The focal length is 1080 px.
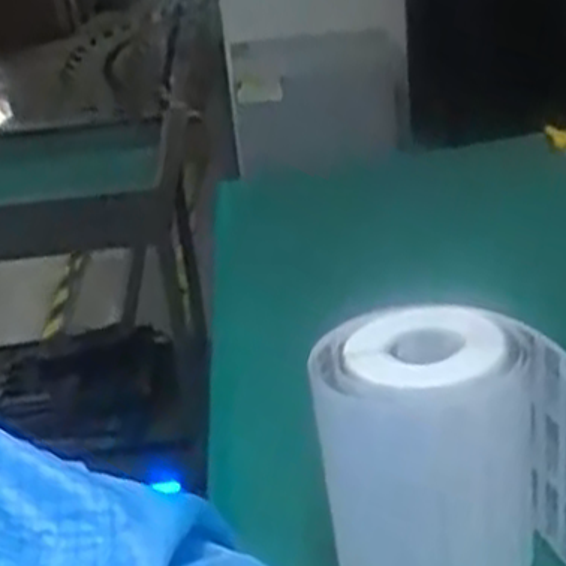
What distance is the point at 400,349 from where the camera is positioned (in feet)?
1.333

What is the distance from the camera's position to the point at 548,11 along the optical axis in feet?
3.164

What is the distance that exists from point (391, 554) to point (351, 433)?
5.2 centimetres

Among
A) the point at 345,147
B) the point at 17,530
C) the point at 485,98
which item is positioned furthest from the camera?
the point at 345,147

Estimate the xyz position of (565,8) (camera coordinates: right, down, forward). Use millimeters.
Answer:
(238, -231, 929)

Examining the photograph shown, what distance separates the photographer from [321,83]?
1.514 metres

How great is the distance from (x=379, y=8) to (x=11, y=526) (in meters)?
1.144

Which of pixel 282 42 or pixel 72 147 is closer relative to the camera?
pixel 72 147

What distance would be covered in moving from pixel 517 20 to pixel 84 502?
2.867 ft

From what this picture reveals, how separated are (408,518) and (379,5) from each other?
1.046m

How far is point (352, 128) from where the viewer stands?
4.889ft

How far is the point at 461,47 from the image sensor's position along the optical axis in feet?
4.081

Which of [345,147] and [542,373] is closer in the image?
[542,373]

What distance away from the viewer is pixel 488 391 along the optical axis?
375 millimetres

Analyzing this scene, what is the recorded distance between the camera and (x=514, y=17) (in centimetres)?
106.7

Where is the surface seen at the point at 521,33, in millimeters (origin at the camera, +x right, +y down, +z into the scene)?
(228, -236, 1048)

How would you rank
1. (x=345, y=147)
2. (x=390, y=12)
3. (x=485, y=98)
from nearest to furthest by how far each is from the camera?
(x=485, y=98), (x=390, y=12), (x=345, y=147)

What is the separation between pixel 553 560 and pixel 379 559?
7.5cm

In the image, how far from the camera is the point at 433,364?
0.396 meters

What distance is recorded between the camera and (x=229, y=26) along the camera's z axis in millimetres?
1607

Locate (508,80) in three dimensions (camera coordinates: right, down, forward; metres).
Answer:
(0.234, -0.210, 1.138)

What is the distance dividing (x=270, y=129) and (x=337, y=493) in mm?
1306
